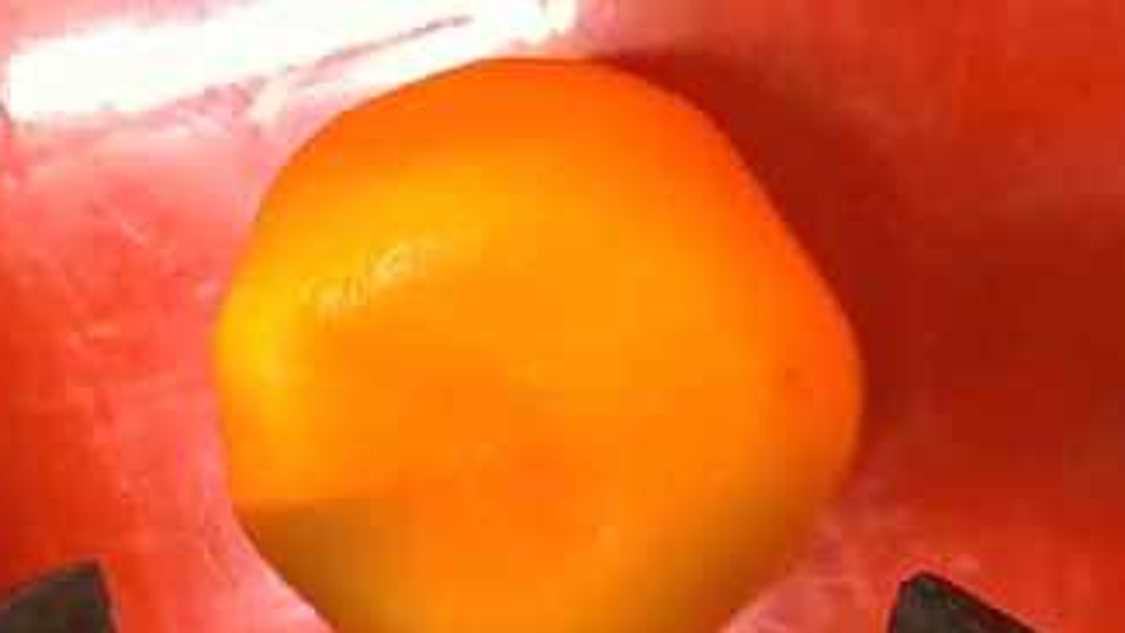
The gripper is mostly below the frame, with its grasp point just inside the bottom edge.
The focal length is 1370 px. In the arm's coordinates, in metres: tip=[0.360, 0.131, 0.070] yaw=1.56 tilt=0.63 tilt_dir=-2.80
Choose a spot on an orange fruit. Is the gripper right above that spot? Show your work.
Orange fruit: pixel (524, 375)
Where the gripper would land: (487, 604)
Error right in the image ≈ 0.005 m
Error up in the image ≈ 0.027 m
Image right, in the arm's axes = (cos(yaw), sin(yaw)) = (cos(1.56), sin(1.56)) = (0.011, 1.000)
Image up, in the arm's axes = (-sin(yaw), cos(yaw)) = (-1.000, 0.011)
Move = error right × image right + error up × image up = 0.005 × (0.011, 1.000) + 0.027 × (-1.000, 0.011) = (-0.027, 0.005) m
New position = tip + move = (0.360, 0.131) + (-0.027, 0.005) = (0.333, 0.136) m
Distance to move = √((-0.027)² + 0.005²) = 0.027 m
Lined up (within 0.02 m)? 0.027 ≥ 0.02, so no
